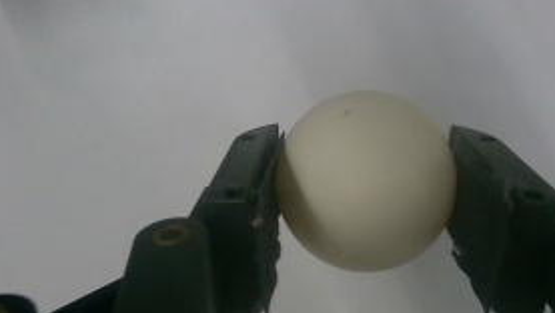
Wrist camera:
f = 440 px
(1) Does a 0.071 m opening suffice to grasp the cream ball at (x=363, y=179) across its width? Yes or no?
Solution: Yes.
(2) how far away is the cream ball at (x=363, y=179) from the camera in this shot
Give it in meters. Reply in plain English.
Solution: 0.073 m.
